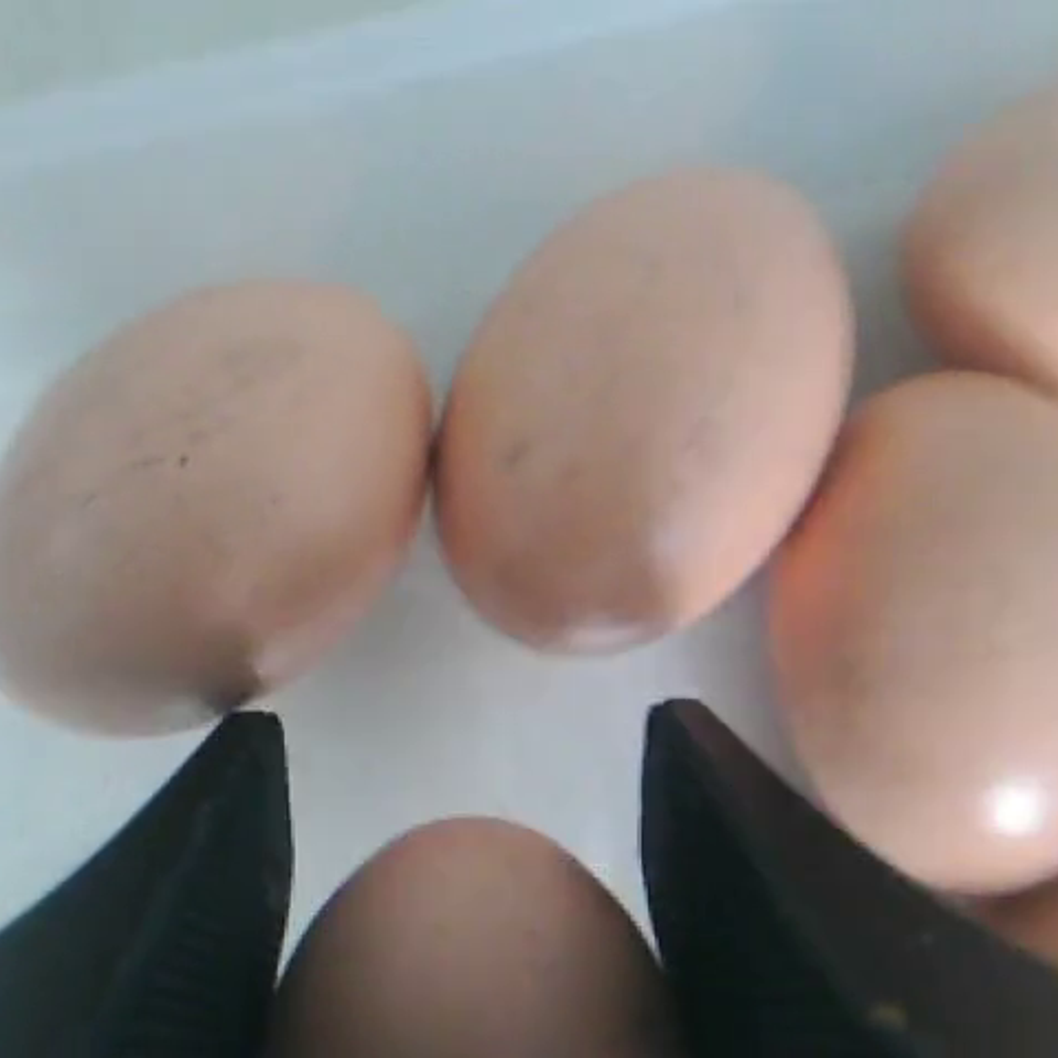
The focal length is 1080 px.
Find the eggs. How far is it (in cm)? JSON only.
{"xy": [629, 419], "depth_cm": 11.4}
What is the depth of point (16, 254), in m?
0.160
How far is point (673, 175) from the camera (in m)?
0.130
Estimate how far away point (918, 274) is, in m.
0.135
